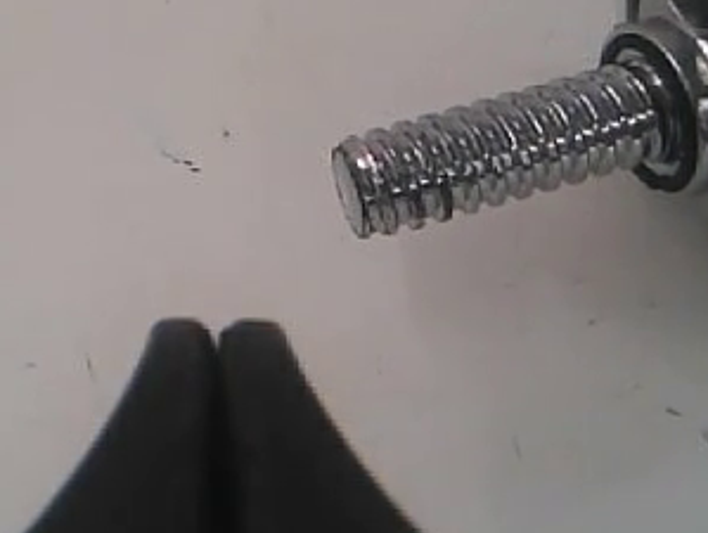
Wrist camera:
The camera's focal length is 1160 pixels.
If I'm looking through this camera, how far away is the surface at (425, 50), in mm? 355
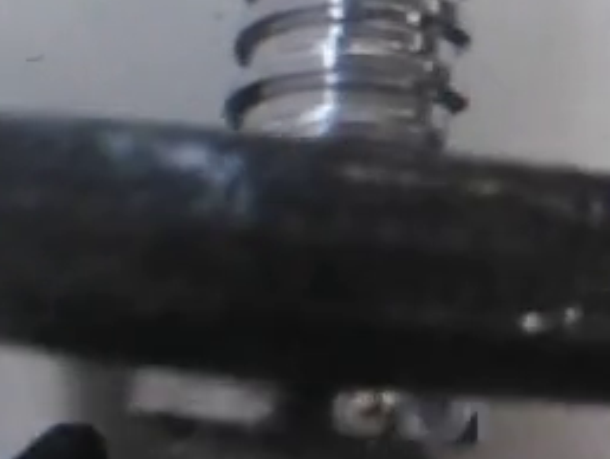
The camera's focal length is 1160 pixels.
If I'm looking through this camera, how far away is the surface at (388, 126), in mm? 104
